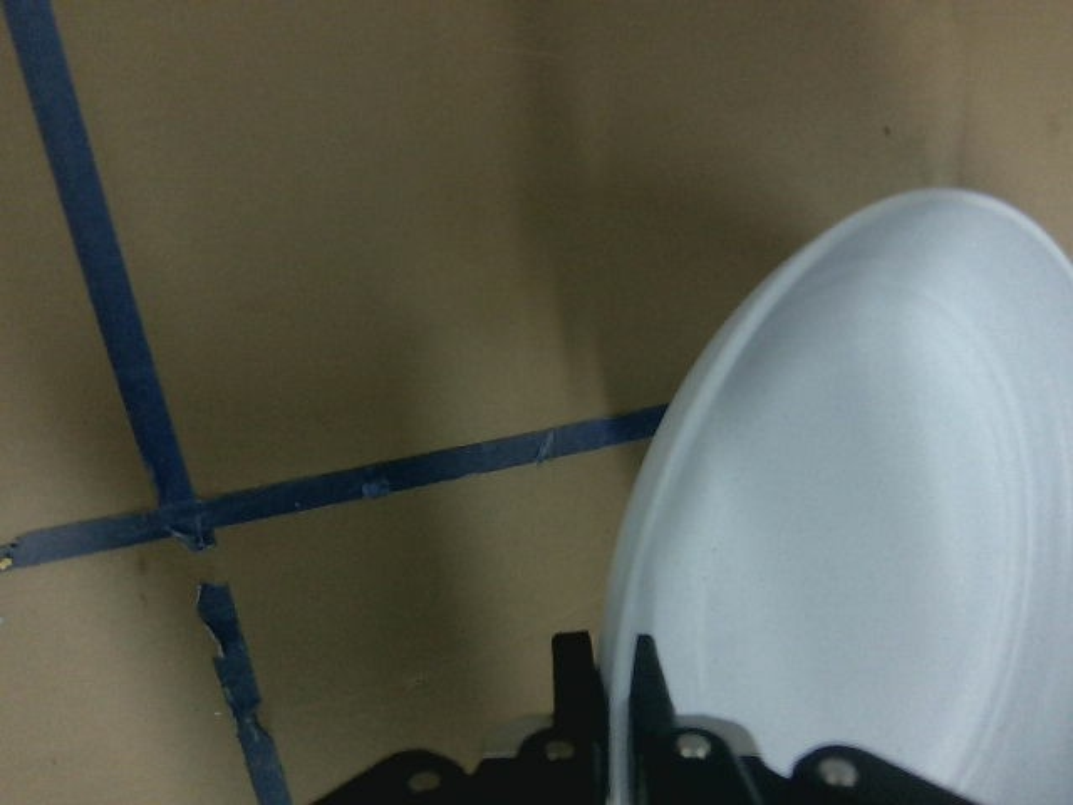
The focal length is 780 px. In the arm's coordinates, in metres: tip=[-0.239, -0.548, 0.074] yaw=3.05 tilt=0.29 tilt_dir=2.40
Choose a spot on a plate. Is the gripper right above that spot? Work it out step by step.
Plate: at (844, 557)
Where the gripper would land: (518, 516)
Offset right in the picture ≈ 0.079 m
Offset up in the picture ≈ -0.001 m
Picture right, in the arm's axes = (cos(yaw), sin(yaw)) = (cos(3.05), sin(3.05)) = (-0.996, 0.091)
Picture up, in the arm's axes = (-sin(yaw), cos(yaw)) = (-0.091, -0.996)
Move = offset right × picture right + offset up × picture up = 0.079 × (-0.996, 0.091) + (-0.001) × (-0.091, -0.996) = (-0.079, 0.008) m
New position = tip + move = (-0.239, -0.548) + (-0.079, 0.008) = (-0.318, -0.540) m
Distance to move = √((-0.079)² + 0.008²) = 0.079 m
Lined up (within 0.02 m)? 0.079 ≥ 0.02, so no
